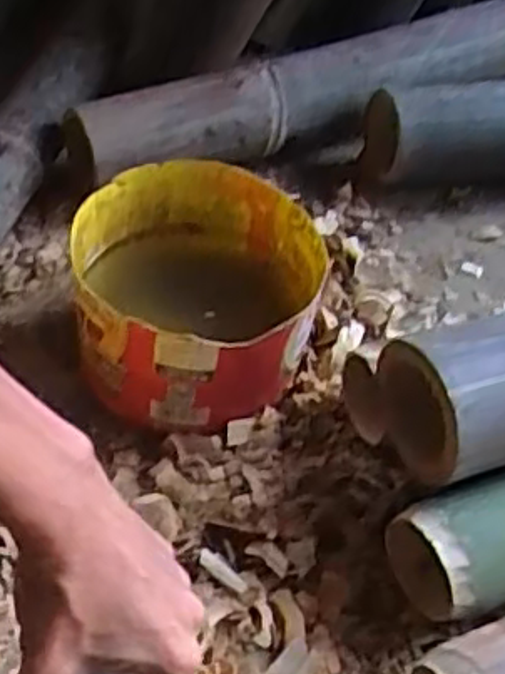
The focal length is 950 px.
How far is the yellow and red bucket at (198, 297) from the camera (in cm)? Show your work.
Opposite edges: (198, 160), (198, 432)
Real span ≈ 17.2 cm
Apparent span = 432 - 160 = 272 px
Depth = focal length · real span / apparent span = 950 · 17.2 / 272 = 60.1 cm
